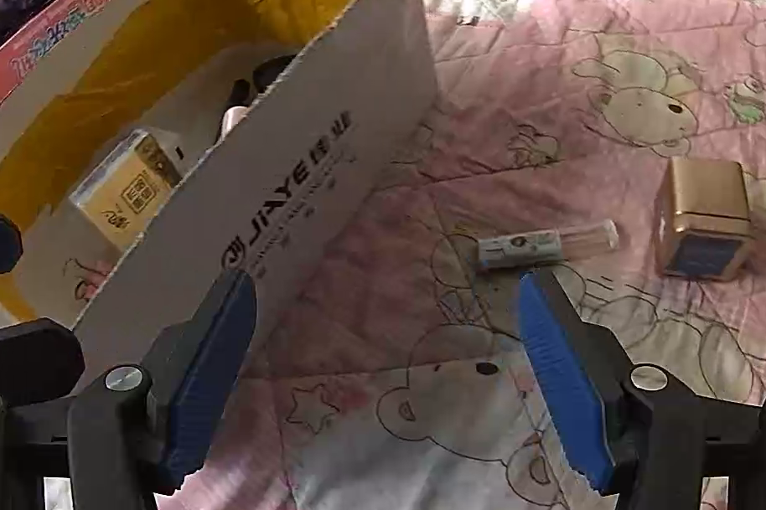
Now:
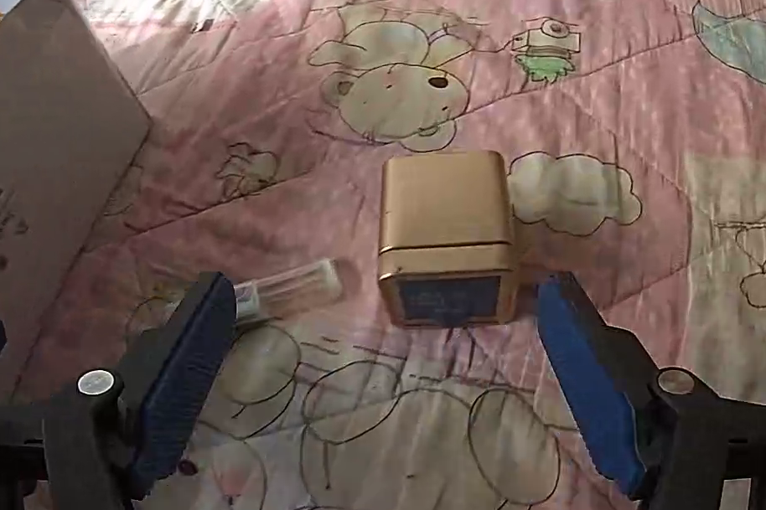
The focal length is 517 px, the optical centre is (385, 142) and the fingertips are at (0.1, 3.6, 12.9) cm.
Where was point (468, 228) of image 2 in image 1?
[730, 206]
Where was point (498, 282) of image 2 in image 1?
[738, 247]
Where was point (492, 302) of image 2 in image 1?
[725, 264]
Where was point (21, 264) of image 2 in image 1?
[341, 189]
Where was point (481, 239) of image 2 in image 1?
[737, 215]
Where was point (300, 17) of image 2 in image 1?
[559, 33]
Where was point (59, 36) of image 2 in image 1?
[408, 7]
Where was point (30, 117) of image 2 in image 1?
[380, 68]
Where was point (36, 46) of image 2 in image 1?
[394, 11]
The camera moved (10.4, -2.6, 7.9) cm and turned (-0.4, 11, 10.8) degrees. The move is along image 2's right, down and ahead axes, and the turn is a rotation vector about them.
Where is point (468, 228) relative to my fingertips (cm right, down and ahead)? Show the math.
Same point in image 1: (730, 206)
Lens distortion: too large to triangulate
Depth ≈ 16.8 cm
Right of the camera = (x − centre x) × depth / focal length = (468 − 385) × 16.8 / 517 = 2.7 cm
Down from the camera = (y − centre y) × depth / focal length = (228 − 142) × 16.8 / 517 = 2.8 cm
Offset = (right, down, depth) − fingertips = (2.7, 2.8, 16.8) − (0.1, 3.6, 12.9) = (2.6, -0.8, 3.9) cm
Between the fingers? no
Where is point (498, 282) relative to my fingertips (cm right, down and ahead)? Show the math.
Same point in image 1: (738, 247)
Lens distortion: too large to triangulate
Depth ≈ 16.3 cm
Right of the camera ≈ 3.7 cm
Down from the camera ≈ 4.6 cm
Offset = (right, down, depth) − fingertips = (3.7, 4.6, 16.3) − (0.1, 3.6, 12.9) = (3.6, 1.0, 3.4) cm
Between the fingers? no
